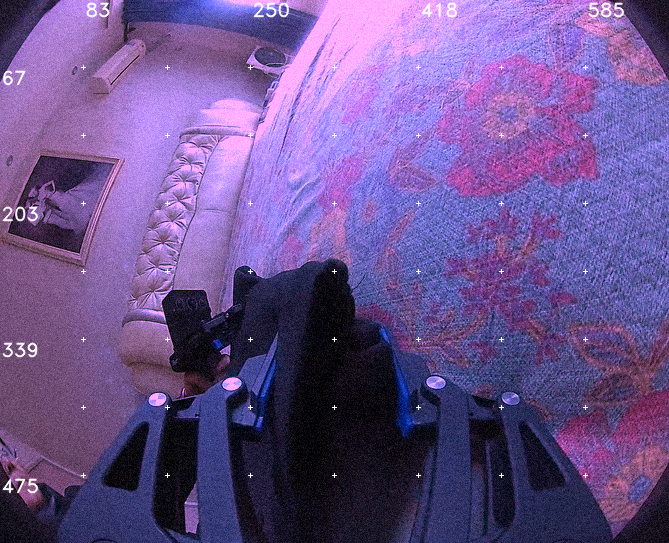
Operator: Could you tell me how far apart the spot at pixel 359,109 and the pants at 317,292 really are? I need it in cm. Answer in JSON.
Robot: {"value_cm": 18}
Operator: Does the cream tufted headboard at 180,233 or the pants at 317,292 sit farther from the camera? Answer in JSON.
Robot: {"value": "cream tufted headboard"}
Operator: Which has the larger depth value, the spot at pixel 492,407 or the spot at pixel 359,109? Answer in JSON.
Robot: {"value": "spot at pixel 359,109"}
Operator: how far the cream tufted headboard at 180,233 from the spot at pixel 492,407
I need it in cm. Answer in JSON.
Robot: {"value_cm": 153}
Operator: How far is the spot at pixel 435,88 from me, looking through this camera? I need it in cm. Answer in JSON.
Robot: {"value_cm": 11}
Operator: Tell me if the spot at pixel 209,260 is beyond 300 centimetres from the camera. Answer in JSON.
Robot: {"value": false}
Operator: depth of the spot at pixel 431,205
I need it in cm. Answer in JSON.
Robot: {"value_cm": 11}
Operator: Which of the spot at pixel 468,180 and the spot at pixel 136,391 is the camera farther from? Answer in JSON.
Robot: {"value": "spot at pixel 136,391"}
